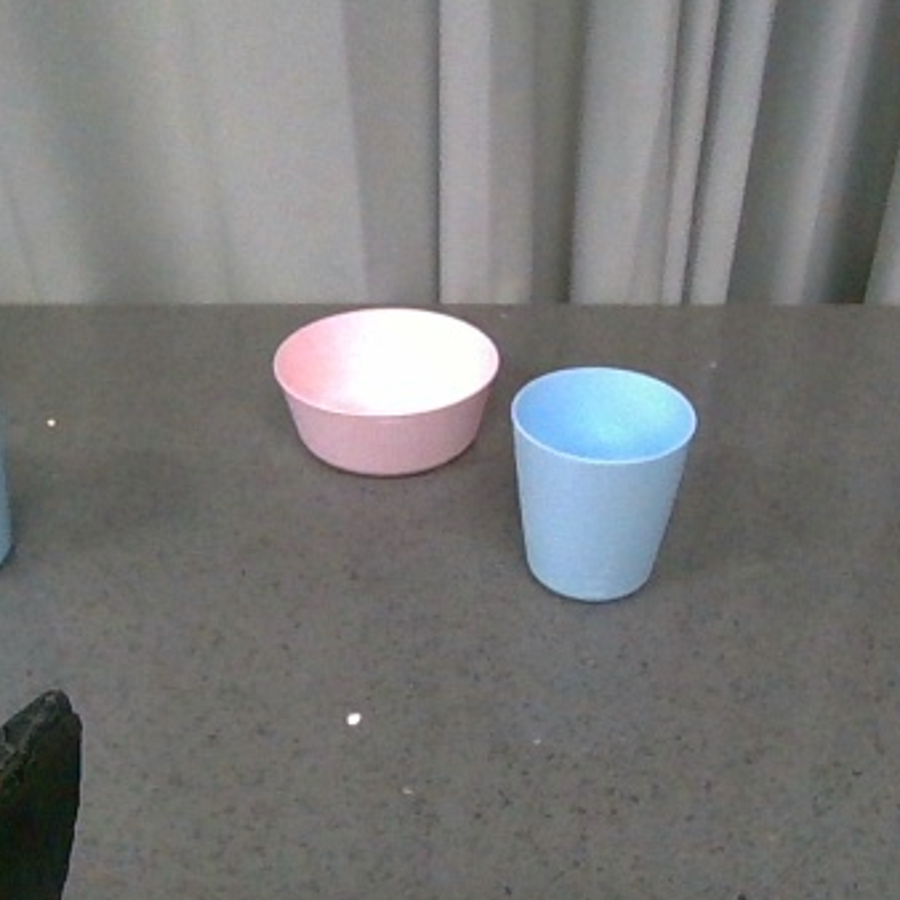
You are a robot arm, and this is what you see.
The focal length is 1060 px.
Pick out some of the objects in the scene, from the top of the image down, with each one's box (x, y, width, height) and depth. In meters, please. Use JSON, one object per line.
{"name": "pink bowl", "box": [274, 309, 224, 168], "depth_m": 0.616}
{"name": "blue plastic cup", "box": [511, 367, 187, 235], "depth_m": 0.485}

